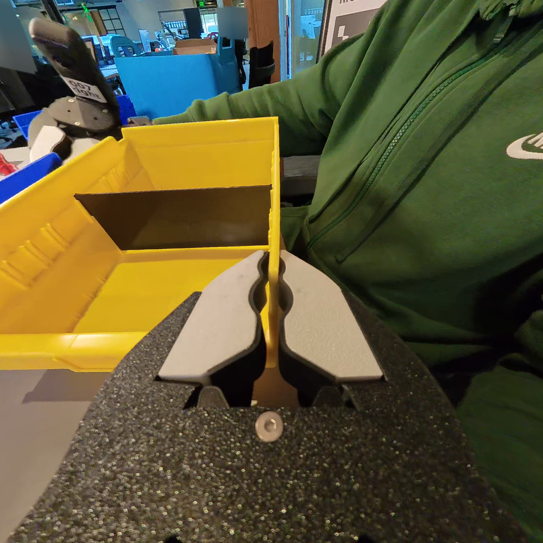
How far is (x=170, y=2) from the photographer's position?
451.5 centimetres

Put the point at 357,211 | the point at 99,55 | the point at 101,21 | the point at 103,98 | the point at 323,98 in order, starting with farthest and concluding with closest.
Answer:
the point at 101,21 > the point at 99,55 > the point at 323,98 > the point at 103,98 > the point at 357,211

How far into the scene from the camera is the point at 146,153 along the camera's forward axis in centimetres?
31.9

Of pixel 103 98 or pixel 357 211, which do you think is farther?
pixel 103 98

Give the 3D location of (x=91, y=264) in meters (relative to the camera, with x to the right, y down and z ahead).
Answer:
(-0.189, -0.008, 0.239)

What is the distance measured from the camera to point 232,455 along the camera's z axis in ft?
0.149

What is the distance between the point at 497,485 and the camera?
166mm

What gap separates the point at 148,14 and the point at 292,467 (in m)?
7.261

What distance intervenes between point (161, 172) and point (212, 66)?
73.1 centimetres

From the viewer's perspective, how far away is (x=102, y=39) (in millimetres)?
4101

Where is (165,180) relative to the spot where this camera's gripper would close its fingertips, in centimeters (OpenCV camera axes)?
(-16.1, -12.7, 20.2)

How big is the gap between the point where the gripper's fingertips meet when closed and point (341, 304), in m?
0.066

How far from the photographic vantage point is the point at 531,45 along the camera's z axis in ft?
0.506

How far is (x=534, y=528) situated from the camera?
0.146 m

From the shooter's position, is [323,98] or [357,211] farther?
[323,98]

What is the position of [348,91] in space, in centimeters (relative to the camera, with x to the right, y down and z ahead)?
(10.3, -24.1, 30.5)

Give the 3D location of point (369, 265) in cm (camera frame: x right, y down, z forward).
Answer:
(11.6, -0.8, 26.9)

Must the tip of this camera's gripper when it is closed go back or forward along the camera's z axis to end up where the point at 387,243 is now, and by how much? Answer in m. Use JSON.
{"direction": "forward", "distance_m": 0.104}

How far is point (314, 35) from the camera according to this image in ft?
12.005

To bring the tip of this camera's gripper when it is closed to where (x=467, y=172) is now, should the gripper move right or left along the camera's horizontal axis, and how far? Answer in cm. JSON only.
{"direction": "right", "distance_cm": 16.3}

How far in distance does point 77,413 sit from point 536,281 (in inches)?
14.92

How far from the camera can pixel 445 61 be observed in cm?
21.3

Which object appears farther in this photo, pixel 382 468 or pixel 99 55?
pixel 99 55

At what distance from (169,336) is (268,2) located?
1.933 meters

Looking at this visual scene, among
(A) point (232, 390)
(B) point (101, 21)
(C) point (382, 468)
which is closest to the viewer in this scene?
(C) point (382, 468)

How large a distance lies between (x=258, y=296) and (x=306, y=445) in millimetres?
62

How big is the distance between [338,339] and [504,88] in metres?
0.240
